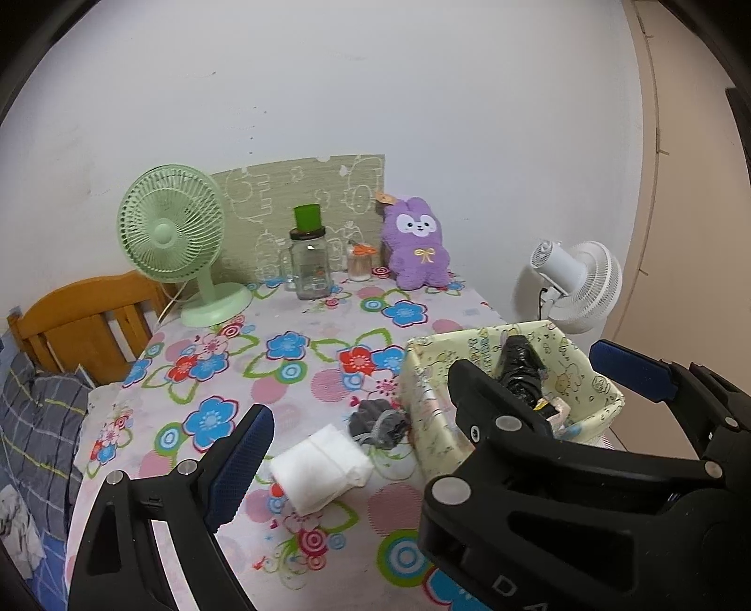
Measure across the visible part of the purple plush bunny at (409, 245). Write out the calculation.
Real span ~ 11.8 cm
Edges: (390, 250), (442, 238)
Span in the image = sqrt((442 - 390)**2 + (250 - 238)**2) = 53 px
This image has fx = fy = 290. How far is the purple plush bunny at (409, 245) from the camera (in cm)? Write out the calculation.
Depth = focal length * real span / span in the image = 290 * 11.8 / 53 = 64.6 cm
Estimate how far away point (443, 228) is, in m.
0.708
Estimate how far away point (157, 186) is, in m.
0.315
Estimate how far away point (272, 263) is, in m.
0.662
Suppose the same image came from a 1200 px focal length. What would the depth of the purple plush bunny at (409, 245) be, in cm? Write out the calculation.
Depth = focal length * real span / span in the image = 1200 * 11.8 / 53 = 267.2 cm
